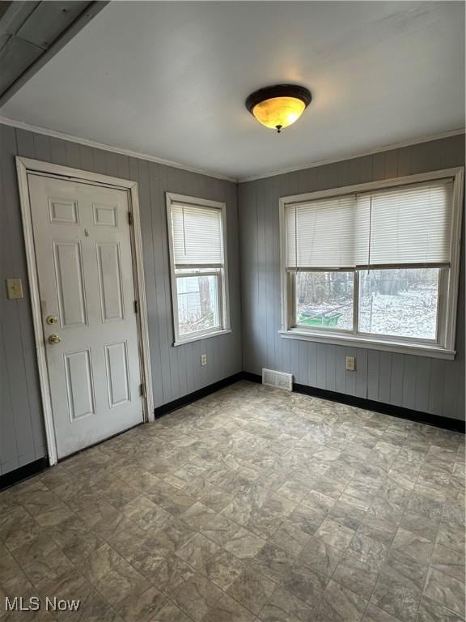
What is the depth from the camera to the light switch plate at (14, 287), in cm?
220.7
